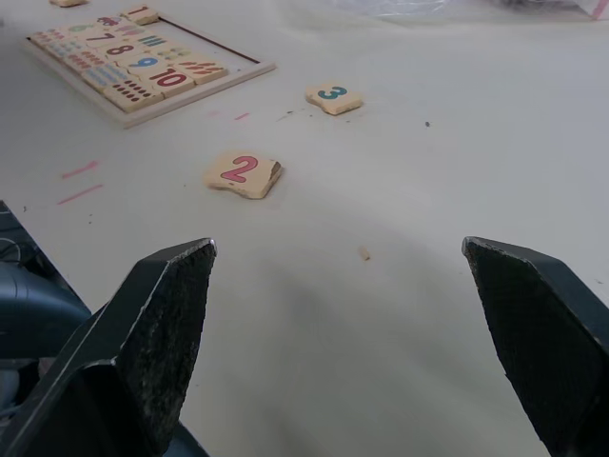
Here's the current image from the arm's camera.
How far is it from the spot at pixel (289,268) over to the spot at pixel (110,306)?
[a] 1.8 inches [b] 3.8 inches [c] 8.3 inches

b

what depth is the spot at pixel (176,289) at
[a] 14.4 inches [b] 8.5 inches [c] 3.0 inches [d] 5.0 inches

c

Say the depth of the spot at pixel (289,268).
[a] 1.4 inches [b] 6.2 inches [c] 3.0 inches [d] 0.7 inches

b

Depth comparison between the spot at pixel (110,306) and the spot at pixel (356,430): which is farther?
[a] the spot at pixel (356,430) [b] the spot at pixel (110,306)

a

